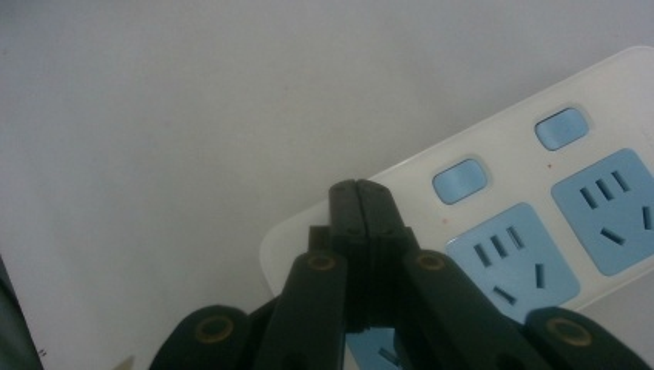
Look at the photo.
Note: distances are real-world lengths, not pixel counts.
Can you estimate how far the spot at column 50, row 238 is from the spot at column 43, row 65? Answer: Around 81 millimetres, point to point.
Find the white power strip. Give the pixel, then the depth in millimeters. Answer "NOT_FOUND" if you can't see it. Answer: column 532, row 191, 114 millimetres
